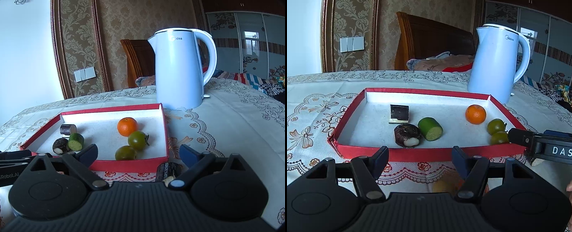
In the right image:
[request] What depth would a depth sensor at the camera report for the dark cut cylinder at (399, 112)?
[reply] 267 mm
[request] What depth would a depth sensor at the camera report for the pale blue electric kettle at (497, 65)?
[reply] 405 mm
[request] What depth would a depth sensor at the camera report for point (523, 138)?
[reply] 155 mm
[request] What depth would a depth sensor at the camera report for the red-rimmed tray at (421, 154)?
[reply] 197 mm
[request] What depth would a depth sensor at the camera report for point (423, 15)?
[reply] 1325 mm
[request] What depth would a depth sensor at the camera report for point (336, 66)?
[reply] 784 mm
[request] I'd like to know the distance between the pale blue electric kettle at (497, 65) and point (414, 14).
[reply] 1185 mm
